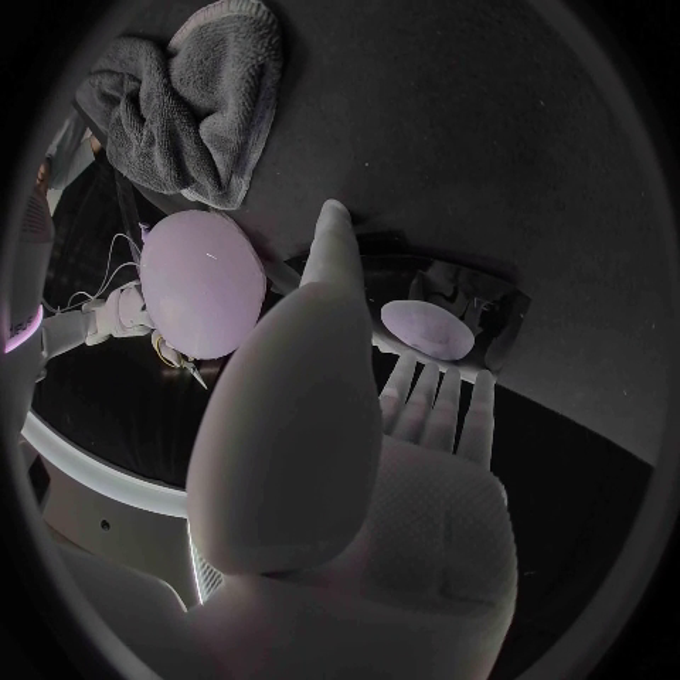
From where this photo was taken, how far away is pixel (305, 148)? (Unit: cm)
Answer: 7.6 cm
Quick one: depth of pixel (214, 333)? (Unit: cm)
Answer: 21.3 cm
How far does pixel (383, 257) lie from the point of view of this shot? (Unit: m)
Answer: 0.118 m
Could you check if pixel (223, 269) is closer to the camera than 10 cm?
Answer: No
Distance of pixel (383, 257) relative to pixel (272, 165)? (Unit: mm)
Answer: 84 mm
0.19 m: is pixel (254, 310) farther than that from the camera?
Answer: Yes
